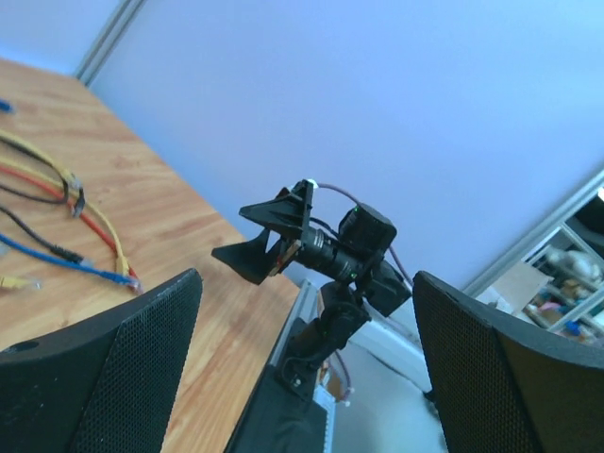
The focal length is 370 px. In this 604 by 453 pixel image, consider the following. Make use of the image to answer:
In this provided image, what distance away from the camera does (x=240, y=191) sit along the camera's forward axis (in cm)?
89.4

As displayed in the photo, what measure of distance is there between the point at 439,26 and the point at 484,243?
482 mm

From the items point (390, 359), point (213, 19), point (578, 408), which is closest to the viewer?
point (578, 408)

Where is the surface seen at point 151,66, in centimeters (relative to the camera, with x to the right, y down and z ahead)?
(-36.8, -38.2, 85.6)

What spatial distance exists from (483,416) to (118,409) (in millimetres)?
87

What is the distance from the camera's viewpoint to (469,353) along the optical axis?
0.097 metres

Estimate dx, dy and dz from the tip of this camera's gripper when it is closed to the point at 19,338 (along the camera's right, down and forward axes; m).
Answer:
(-0.252, 0.075, 0.169)

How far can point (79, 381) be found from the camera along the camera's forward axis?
0.071m

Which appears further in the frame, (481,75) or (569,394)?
(481,75)

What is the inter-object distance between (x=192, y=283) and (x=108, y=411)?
5.9cm

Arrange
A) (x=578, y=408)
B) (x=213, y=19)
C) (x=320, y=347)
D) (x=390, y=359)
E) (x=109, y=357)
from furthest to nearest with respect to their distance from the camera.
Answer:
1. (x=213, y=19)
2. (x=390, y=359)
3. (x=320, y=347)
4. (x=109, y=357)
5. (x=578, y=408)

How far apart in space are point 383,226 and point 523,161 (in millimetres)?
472

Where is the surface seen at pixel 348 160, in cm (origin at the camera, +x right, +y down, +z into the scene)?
(9.2, -15.7, 84.6)

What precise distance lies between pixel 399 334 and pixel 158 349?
23.54 inches

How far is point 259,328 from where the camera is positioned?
0.599 metres

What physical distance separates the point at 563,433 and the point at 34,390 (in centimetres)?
8.9

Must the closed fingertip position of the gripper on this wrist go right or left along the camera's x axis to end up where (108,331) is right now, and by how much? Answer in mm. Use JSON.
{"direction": "left", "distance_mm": 44}

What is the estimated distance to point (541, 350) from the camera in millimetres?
73

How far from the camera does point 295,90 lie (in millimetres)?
827

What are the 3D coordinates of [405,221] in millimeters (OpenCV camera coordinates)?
(226, -18, 858)

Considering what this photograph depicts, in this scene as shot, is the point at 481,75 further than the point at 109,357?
Yes

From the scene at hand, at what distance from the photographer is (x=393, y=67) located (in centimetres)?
78.5

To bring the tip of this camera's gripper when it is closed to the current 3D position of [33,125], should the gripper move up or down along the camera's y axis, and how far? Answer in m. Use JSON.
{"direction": "up", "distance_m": 0.185}

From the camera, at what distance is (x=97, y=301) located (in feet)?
1.341

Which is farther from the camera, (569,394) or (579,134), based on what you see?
(579,134)

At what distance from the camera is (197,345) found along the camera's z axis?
1.539 feet

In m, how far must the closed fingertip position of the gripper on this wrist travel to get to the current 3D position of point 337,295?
0.423
